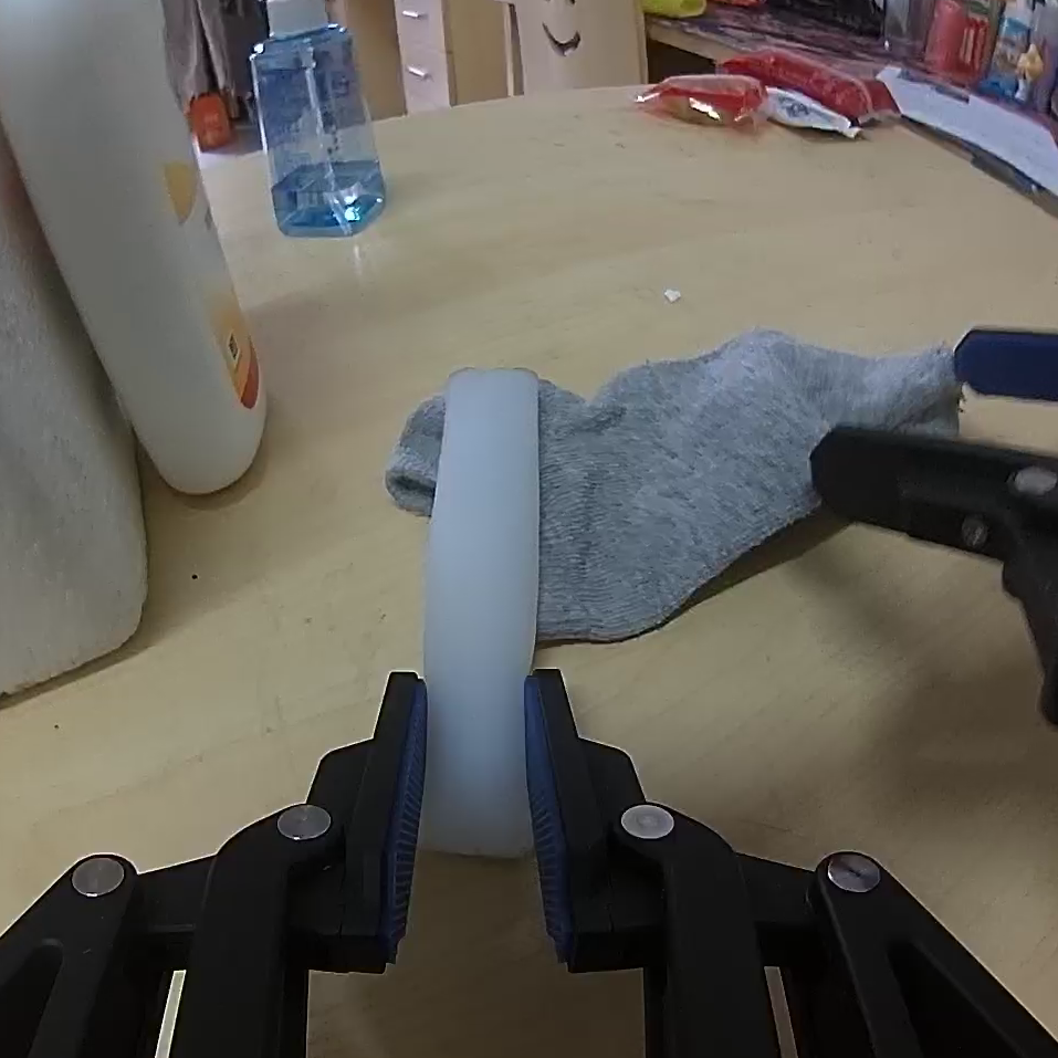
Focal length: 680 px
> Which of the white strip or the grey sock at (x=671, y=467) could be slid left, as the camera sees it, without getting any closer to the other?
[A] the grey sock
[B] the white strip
[B]
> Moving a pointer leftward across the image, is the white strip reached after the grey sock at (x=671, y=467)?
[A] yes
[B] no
[A]
